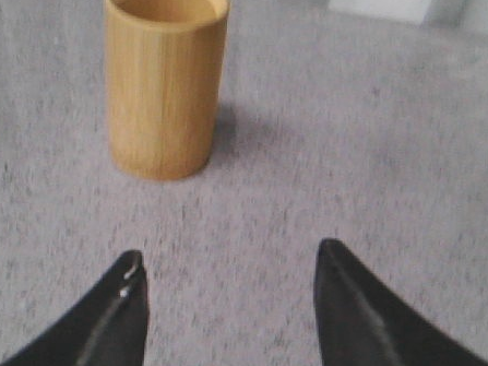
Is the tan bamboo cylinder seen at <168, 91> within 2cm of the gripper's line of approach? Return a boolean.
False
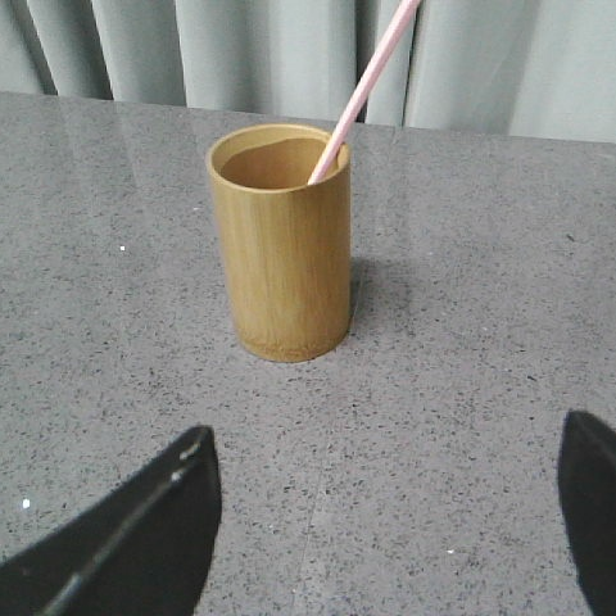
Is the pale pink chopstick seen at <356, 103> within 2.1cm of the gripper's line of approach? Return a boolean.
False
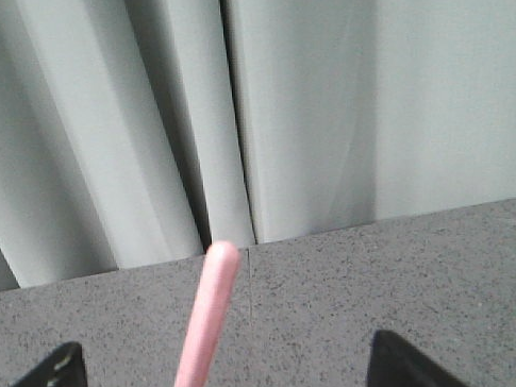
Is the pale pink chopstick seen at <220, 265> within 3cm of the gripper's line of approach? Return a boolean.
True
